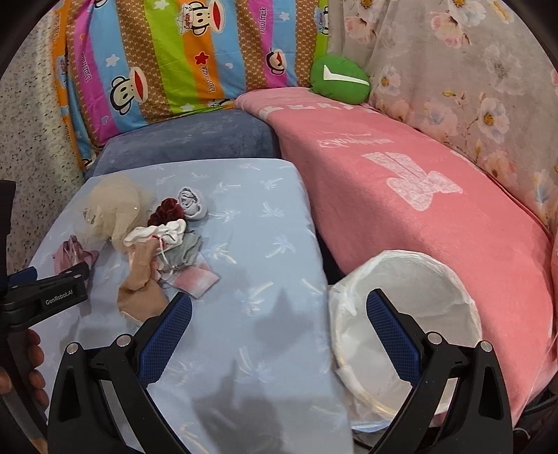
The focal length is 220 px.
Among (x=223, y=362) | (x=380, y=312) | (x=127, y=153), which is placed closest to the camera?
(x=380, y=312)

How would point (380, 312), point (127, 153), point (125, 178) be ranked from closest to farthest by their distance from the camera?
1. point (380, 312)
2. point (125, 178)
3. point (127, 153)

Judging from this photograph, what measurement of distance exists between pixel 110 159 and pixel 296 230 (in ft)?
2.301

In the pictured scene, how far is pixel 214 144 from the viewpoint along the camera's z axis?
0.681m

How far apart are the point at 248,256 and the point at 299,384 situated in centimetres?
18.7

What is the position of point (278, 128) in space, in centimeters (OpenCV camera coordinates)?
(-0.6, -36.6, 67.9)

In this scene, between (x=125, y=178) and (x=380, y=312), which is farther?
(x=125, y=178)

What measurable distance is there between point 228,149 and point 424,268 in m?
0.690

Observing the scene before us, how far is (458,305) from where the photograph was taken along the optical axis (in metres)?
0.246

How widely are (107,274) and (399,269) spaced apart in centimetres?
48.0

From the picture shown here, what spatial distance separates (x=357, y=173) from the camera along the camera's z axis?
42.5 centimetres

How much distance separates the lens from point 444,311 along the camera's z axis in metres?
0.274

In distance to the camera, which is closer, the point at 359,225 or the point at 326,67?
the point at 359,225

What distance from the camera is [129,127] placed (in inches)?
28.63

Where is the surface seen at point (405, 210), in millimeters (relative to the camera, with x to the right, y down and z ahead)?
(228, -46, 349)

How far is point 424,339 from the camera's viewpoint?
6.5 cm

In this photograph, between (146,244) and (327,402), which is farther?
(146,244)

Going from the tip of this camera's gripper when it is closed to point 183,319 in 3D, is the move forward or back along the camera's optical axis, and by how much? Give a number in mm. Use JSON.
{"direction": "back", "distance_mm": 31}

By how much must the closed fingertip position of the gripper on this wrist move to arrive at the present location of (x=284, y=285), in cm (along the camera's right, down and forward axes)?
(0.4, 2.9, 15.0)

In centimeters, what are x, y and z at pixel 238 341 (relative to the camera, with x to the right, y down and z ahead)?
(-4.8, 12.1, 22.3)

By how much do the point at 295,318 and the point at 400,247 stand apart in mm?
239

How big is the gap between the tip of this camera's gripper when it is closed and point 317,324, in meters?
0.139

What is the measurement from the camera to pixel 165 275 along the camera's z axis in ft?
0.863

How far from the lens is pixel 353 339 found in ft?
0.732

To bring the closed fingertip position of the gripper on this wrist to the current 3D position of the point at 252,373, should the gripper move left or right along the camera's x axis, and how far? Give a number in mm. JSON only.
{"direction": "left", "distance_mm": 32}

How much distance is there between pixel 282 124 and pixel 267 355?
0.672 meters

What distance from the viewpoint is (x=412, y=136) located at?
686mm
